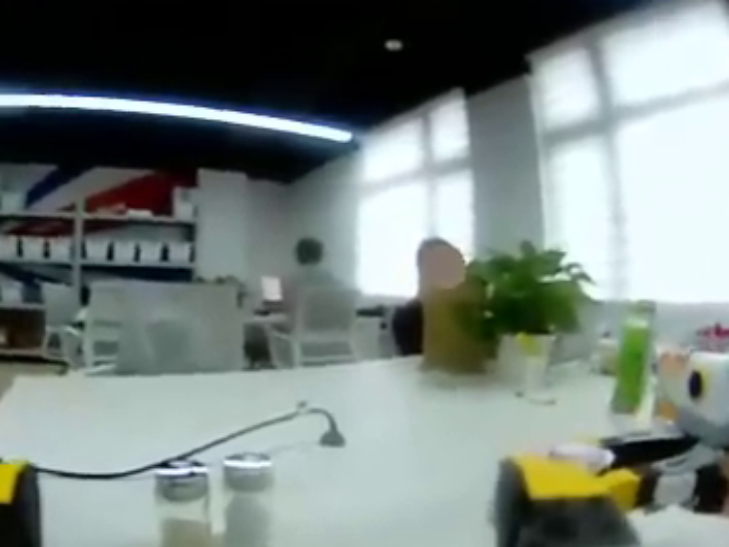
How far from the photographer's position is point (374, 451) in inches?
23.73

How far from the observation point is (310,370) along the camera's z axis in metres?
1.231

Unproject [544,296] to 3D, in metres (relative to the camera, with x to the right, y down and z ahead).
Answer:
(0.455, 0.054, 1.020)

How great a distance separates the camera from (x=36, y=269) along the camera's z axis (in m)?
3.815

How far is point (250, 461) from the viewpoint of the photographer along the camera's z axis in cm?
33.8

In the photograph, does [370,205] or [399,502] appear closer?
[399,502]

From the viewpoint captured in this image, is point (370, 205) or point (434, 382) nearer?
point (434, 382)

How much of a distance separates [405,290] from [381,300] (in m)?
0.395

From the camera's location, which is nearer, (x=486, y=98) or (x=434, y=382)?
(x=434, y=382)

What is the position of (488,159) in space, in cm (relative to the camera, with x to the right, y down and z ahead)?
(98.0, -85.7, 317.0)

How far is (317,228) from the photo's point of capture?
211.29 inches

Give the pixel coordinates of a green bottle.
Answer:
(628, 364)

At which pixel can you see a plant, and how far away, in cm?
(521,300), 103.8 cm

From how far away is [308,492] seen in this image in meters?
0.455

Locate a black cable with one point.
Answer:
(141, 471)

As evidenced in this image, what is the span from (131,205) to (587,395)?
16.450 ft

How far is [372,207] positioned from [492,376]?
3.394 m

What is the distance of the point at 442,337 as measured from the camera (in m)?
1.253

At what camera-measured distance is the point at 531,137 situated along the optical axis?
2825 mm

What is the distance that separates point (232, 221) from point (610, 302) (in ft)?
14.416
